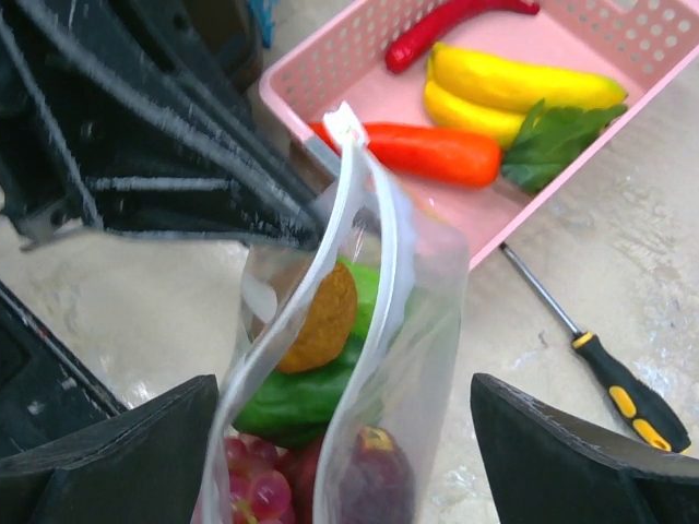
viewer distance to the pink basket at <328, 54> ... 38.7 centimeters.
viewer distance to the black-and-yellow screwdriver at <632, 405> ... 33.8 centimeters.
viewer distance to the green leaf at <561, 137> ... 36.2 centimeters.
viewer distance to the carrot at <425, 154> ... 38.4 centimeters.
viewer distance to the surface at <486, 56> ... 37.3 centimeters.
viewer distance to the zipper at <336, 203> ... 14.0 centimeters.
